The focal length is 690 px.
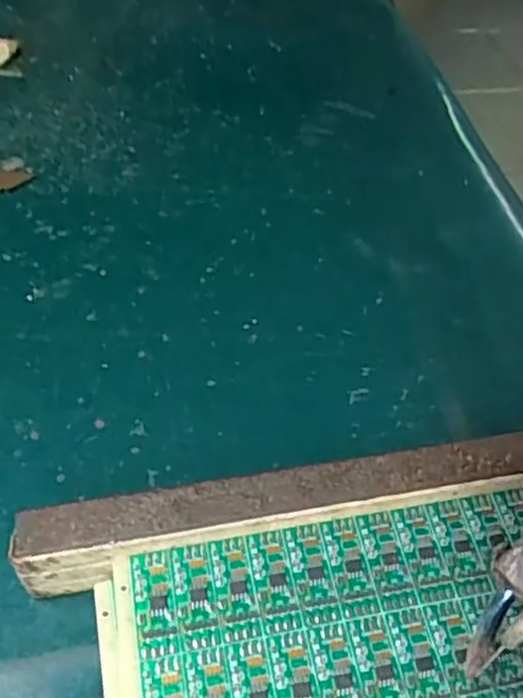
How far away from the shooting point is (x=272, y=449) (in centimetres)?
26.2

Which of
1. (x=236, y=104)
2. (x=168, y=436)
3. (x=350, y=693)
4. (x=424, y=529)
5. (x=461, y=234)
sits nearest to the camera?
(x=350, y=693)

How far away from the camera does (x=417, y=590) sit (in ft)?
0.67

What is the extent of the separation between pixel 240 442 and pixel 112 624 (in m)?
0.09

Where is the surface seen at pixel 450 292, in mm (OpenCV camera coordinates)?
(88, -26, 325)

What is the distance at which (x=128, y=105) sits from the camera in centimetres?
42.9

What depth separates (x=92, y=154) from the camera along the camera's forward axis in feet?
1.29

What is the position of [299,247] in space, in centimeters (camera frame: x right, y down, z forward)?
(1.9, -5.0, 34.6)

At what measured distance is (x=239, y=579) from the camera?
20.5 centimetres

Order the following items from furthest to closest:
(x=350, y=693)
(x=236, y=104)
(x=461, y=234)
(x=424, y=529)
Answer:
1. (x=236, y=104)
2. (x=461, y=234)
3. (x=424, y=529)
4. (x=350, y=693)

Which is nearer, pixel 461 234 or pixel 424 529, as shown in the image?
pixel 424 529

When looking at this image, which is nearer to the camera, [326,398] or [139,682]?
[139,682]

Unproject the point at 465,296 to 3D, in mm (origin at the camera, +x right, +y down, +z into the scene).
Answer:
(95, -24, 323)

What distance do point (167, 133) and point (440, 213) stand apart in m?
0.16

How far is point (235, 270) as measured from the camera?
333mm

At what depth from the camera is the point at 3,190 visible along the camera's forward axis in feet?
1.21

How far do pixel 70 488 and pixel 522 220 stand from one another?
0.27m

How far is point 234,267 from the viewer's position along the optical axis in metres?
0.33

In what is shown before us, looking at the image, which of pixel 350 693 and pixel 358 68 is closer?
pixel 350 693

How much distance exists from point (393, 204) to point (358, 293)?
7.5 cm

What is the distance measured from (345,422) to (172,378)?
7.3 cm

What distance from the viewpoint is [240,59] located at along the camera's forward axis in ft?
1.55

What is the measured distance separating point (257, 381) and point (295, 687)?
13.0 centimetres
